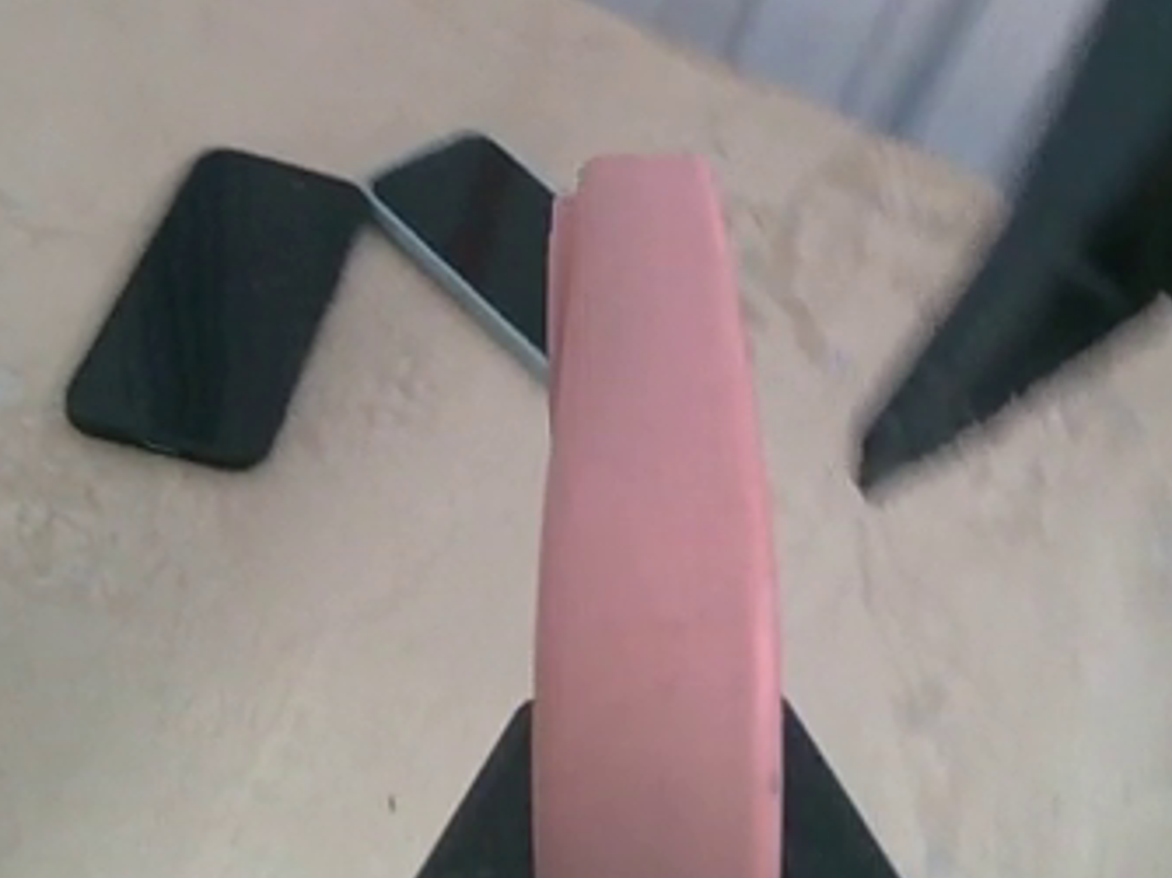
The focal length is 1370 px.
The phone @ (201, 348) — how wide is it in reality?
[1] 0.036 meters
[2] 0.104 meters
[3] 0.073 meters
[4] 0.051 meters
3
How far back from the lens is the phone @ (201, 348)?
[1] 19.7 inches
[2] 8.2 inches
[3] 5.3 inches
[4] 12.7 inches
1
